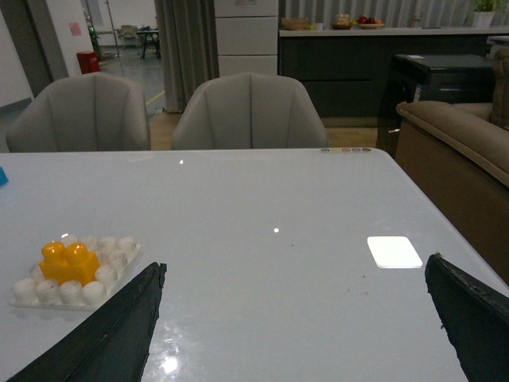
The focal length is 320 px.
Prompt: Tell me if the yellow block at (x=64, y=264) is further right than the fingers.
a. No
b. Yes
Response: a. No

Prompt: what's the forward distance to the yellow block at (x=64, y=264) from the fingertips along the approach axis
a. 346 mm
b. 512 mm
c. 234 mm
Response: c. 234 mm

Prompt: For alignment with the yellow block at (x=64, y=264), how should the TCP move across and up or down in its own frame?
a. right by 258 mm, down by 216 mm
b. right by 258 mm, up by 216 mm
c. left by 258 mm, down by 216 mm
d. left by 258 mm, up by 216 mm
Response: c. left by 258 mm, down by 216 mm

